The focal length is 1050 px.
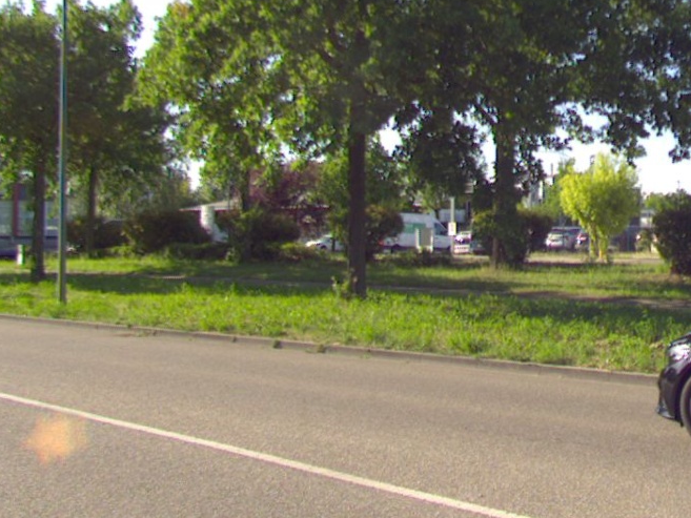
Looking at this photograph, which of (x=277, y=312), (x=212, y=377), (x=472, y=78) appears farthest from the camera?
(x=277, y=312)

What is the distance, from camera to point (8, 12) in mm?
30016

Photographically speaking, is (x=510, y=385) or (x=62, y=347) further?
(x=62, y=347)

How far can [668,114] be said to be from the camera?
946 inches

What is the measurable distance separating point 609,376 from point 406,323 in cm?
445

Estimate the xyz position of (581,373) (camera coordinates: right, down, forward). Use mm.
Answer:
(2699, 1295, 11889)

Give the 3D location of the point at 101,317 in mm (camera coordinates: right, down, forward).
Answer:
(-4426, 1059, 21287)

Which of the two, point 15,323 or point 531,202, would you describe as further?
point 15,323

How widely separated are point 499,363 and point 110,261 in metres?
35.4

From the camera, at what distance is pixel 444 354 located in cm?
1387

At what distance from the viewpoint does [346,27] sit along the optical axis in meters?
17.3

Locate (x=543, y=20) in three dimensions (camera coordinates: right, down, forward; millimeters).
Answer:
(3181, -3756, 16599)

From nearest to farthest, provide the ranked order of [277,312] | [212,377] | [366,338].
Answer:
[212,377] < [366,338] < [277,312]

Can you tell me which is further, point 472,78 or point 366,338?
point 472,78

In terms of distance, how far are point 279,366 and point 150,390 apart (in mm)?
2988

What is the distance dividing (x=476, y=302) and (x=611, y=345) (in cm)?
758

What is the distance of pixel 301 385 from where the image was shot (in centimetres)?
1198

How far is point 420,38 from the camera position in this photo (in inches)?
635

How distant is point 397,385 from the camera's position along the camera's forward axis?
1191 cm

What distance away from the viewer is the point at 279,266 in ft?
123

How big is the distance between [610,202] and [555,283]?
13.3 m

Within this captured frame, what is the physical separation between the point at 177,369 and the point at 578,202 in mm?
26994

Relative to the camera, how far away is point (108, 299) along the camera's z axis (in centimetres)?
2549
